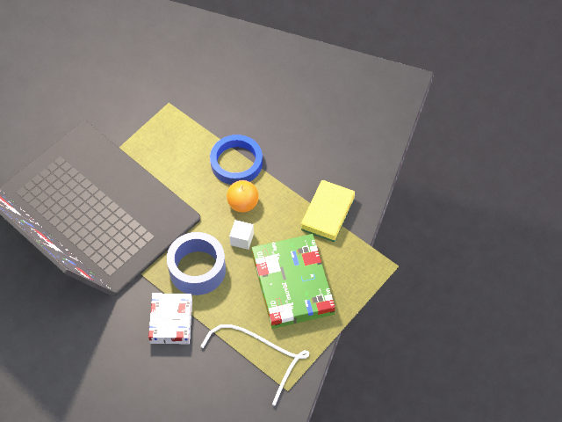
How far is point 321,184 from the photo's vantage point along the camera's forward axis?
201.5 centimetres

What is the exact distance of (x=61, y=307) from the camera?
75.64 inches

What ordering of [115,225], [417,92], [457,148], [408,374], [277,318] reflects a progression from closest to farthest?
[277,318], [115,225], [417,92], [408,374], [457,148]

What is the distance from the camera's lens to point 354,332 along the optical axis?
270.6 cm

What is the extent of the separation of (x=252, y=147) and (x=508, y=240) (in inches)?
40.79

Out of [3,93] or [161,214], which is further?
[3,93]

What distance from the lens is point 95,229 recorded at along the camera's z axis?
1984mm

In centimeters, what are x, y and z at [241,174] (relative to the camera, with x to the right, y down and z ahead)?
(-7.4, -6.9, 203.1)

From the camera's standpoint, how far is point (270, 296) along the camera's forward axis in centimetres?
189.1

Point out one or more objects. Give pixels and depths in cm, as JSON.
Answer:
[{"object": "box", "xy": [292, 280], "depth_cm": 190.6}]

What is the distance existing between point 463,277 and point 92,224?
1.153 metres

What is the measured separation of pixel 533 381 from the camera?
2635mm

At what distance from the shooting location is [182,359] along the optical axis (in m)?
1.868

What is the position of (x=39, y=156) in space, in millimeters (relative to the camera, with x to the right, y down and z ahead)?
(-468, -106, 2071)

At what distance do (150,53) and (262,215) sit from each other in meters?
0.459

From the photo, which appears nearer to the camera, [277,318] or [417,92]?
[277,318]

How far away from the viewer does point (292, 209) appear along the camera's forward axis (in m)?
2.018

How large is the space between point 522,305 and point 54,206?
4.256 ft
